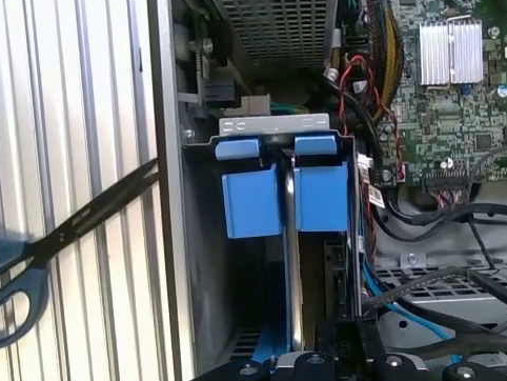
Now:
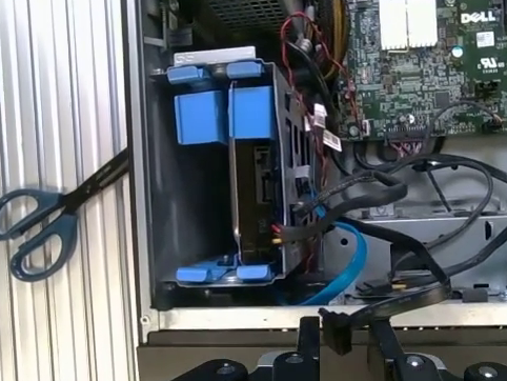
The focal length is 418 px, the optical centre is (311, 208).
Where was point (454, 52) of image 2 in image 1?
[500, 91]
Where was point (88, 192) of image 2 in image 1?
[62, 240]
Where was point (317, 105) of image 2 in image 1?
[362, 157]
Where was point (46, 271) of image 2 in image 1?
[10, 335]
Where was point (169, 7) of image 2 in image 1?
[203, 50]
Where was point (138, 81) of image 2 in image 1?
[177, 157]
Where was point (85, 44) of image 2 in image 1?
[52, 58]
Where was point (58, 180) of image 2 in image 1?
[20, 223]
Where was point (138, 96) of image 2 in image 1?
[174, 178]
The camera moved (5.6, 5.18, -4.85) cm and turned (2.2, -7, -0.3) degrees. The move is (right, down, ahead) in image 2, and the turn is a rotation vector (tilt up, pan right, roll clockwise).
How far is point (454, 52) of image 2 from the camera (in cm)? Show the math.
Match in image 1: (500, 91)
Lens distortion: small
Without the rotation = (500, 91) rotated by (-2.2, 7, 0.3) degrees = (564, 102)
Shift in x = 564 - 454 = 110 px
Pixels from centre = 564 - 311 = 253 px
Depth = (focal length * move right - pixels from centre * move ahead) / shift = (418 * 5.6 - 253 * (-4.85)) / 110 = (2340.8 - (-1227.05)) / 110 = 3567.85 / 110 = 32.4 cm
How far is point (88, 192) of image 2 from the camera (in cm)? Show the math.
Match in image 1: (62, 240)
Lens distortion: small
Without the rotation = (62, 240) rotated by (-2.2, 7, 0.3) degrees = (126, 253)
Shift in y = 253 - 192 = 61 px
Pixels from centre = 253 - 208 = 45 px
Depth = (focal length * move down - pixels from centre * move ahead) / shift = (418 * 5.18 - 45 * (-4.85)) / 61 = (2165.24 - (-218.25)) / 61 = 2383.49 / 61 = 39.1 cm
